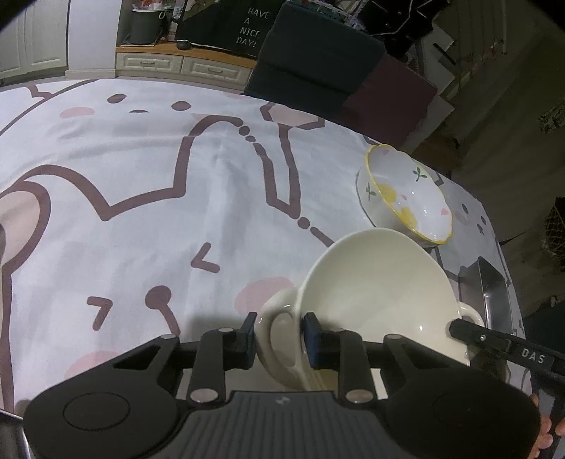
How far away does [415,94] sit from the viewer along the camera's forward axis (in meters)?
1.419

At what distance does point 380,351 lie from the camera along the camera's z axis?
9.1 cm

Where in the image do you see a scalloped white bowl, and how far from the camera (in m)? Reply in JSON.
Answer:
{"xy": [406, 197], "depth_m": 0.335}

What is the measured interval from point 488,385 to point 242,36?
1.926 m

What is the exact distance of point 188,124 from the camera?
24.9 centimetres

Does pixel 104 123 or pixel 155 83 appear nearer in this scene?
pixel 104 123

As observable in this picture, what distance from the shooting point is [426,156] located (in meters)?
2.193

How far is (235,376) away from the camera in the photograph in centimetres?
16.5

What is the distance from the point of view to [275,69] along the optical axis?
2.504 feet

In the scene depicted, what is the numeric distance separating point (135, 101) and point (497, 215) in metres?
2.746

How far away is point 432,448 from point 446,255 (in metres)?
0.357

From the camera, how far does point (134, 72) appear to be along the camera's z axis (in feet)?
4.213

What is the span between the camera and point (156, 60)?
49.11 inches

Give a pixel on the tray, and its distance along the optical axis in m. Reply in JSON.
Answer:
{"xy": [494, 300], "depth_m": 0.306}

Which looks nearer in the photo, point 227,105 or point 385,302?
point 385,302

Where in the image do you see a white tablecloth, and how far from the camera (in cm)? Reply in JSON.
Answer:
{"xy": [177, 197], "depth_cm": 20.8}

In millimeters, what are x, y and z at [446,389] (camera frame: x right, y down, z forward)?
(45, 35, 55)

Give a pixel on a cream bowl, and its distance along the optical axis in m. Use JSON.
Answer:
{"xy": [377, 293], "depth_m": 0.191}

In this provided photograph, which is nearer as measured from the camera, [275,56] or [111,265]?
[111,265]

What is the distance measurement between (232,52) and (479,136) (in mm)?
2539

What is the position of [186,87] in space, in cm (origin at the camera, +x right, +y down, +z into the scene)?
(-12.5, -22.6, 27.9)
